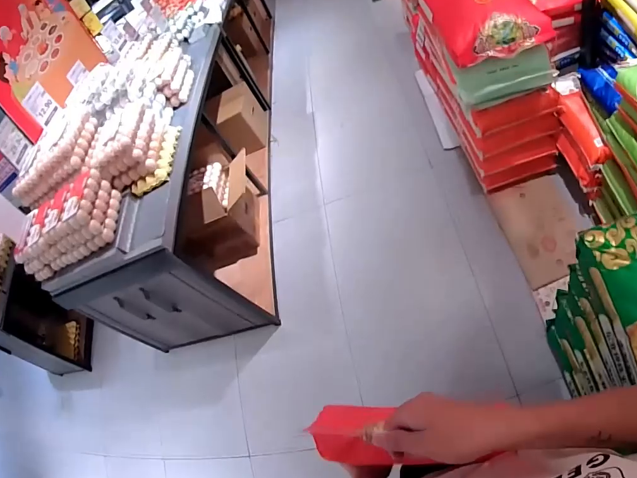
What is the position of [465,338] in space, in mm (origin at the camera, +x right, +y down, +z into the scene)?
(546, 392, 1380)

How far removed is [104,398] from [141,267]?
4.113 feet

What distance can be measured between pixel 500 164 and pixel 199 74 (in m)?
1.42

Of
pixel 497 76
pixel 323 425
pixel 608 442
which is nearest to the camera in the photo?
pixel 608 442

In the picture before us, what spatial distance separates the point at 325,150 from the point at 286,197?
1.156ft

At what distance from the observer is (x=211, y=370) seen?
6.040ft

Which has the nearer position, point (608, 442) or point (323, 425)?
point (608, 442)

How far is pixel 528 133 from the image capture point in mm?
1374

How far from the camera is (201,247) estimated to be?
6.033 ft

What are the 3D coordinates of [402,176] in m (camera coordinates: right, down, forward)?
(0.411, -0.307, 1.852)

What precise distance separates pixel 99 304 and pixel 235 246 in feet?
2.38

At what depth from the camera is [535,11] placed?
3.164 feet

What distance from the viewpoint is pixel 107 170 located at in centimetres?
122.5

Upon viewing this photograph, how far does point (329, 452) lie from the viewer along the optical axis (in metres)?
0.44

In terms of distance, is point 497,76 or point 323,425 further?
point 497,76

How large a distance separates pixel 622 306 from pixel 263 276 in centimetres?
153.4

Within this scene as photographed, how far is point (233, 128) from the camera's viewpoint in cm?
218.4

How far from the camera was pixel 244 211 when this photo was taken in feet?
6.17

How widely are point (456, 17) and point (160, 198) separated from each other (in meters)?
1.19

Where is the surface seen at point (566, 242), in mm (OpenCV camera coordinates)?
(995, 31, 1346)

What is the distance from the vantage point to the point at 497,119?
51.80 inches

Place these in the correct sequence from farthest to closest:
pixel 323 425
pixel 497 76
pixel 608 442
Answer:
pixel 497 76
pixel 323 425
pixel 608 442

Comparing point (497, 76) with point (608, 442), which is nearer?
point (608, 442)
